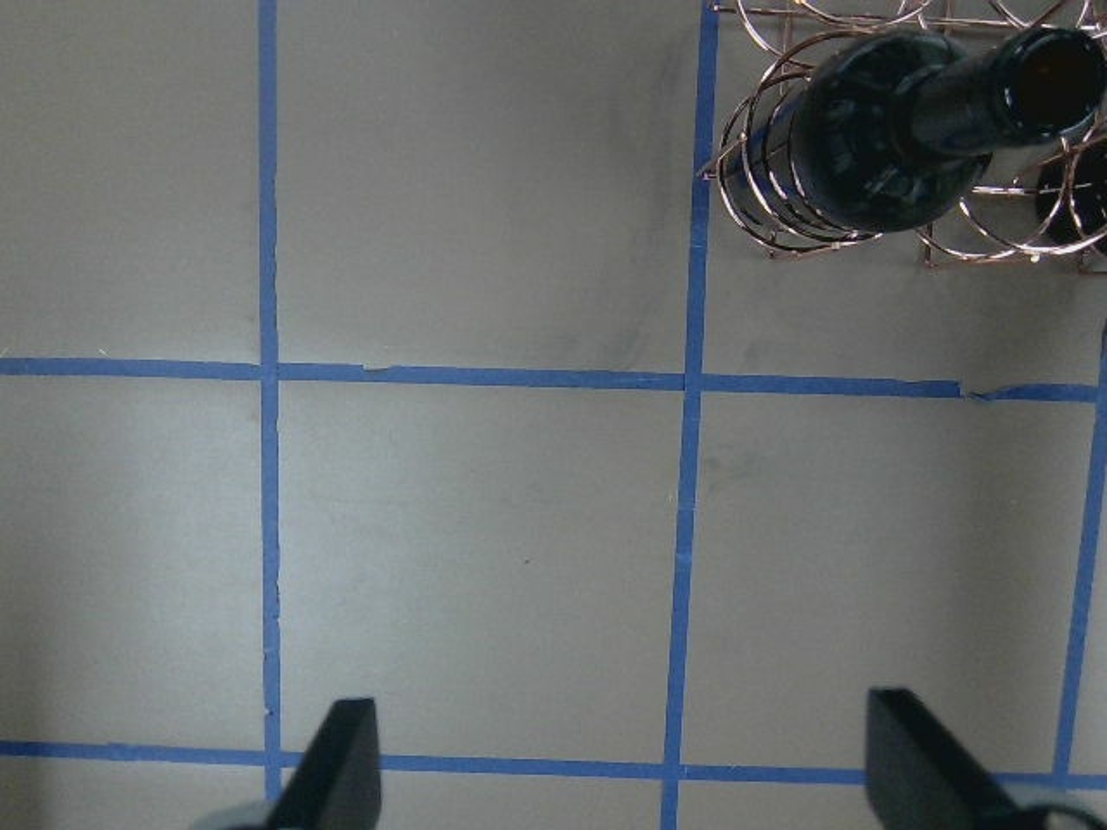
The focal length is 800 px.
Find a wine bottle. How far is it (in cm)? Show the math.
Location: (874, 147)
Edges: (864, 39), (961, 197)
Apparent span = sqrt((961 - 864)**2 + (197 - 39)**2) = 185 px
True span ~ 6.5 cm
Depth = focal length * true span / apparent span = 800 * 6.5 / 185 = 28.1 cm
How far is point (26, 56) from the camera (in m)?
0.442
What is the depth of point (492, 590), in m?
0.476
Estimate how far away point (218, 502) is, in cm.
47.2
